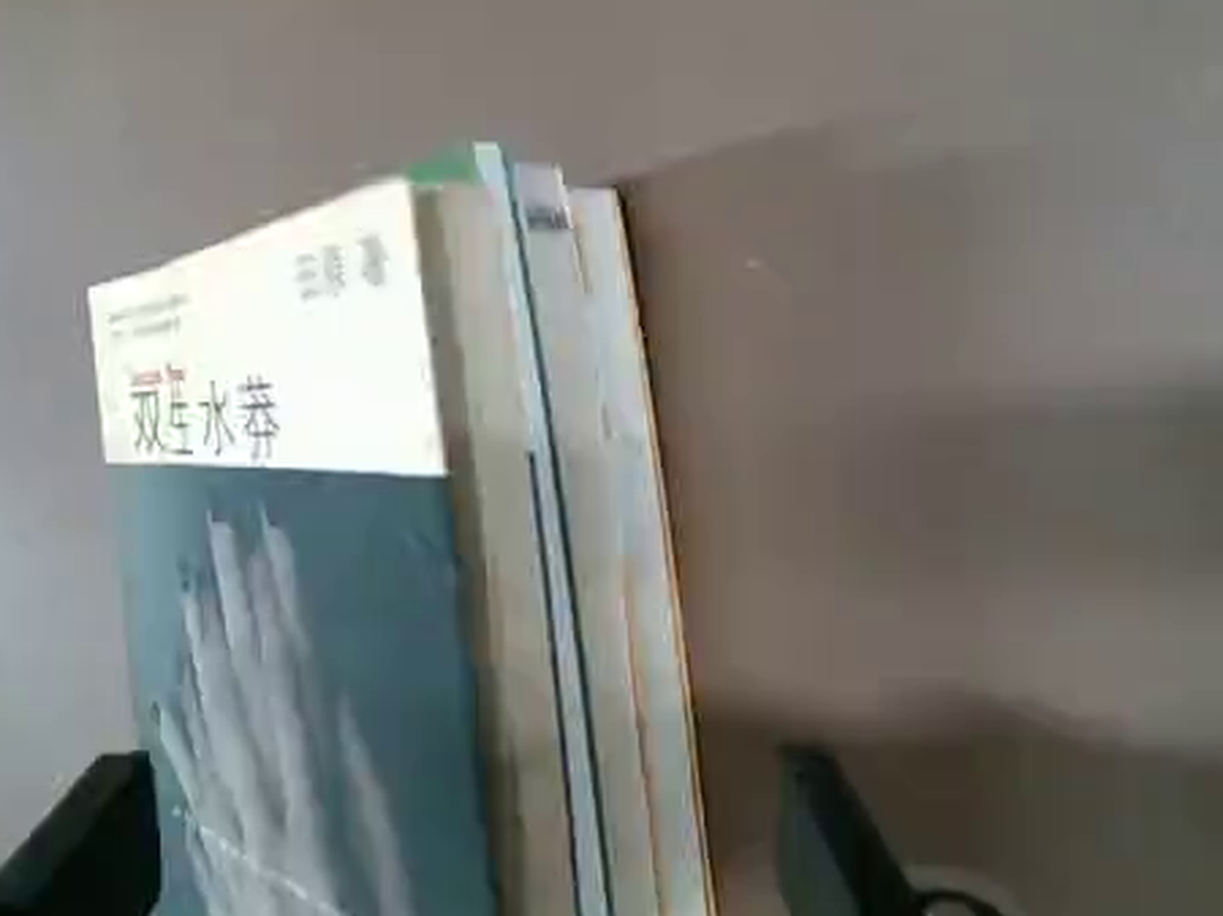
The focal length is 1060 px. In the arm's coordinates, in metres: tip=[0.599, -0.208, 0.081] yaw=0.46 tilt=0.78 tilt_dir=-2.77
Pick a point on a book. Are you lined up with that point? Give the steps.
Book: pixel (327, 680)
Where the gripper would land if lowered vertically: (757, 641)
Offset right in the image ≈ -0.066 m
Offset up in the image ≈ -0.010 m
Image right, in the arm's axes = (cos(yaw), sin(yaw)) = (cos(0.46), sin(0.46)) = (0.896, 0.444)
Image up, in the arm's axes = (-sin(yaw), cos(yaw)) = (-0.444, 0.896)
Move = offset right × image right + offset up × image up = -0.066 × (0.896, 0.444) + (-0.010) × (-0.444, 0.896) = (-0.055, -0.038) m
New position = tip + move = (0.599, -0.208) + (-0.055, -0.038) = (0.544, -0.246) m
Distance to move = √((-0.055)² + (-0.038)²) = 0.067 m
Lined up (within 0.02 m)? 0.067 ≥ 0.02, so no
